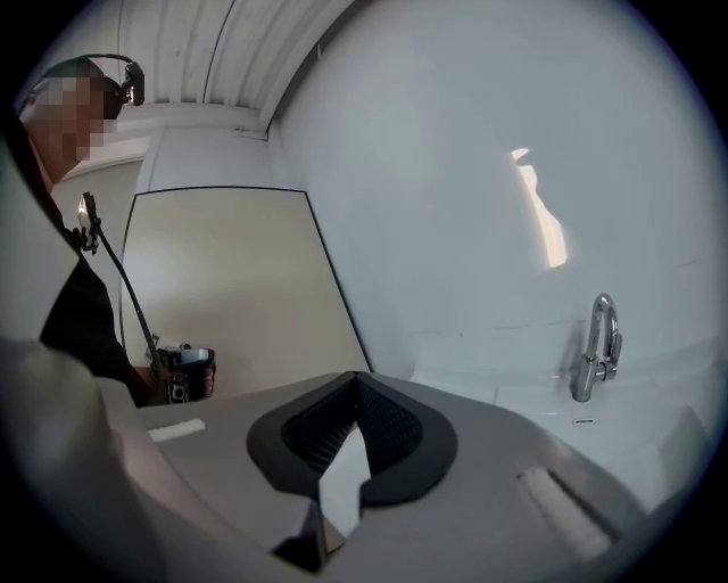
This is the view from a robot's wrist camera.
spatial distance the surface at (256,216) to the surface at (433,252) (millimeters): 784
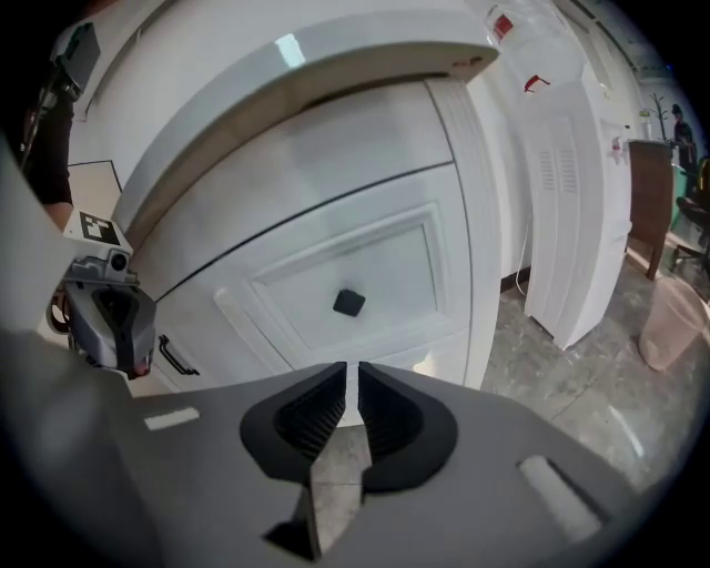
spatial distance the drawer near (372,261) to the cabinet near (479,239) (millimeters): 133
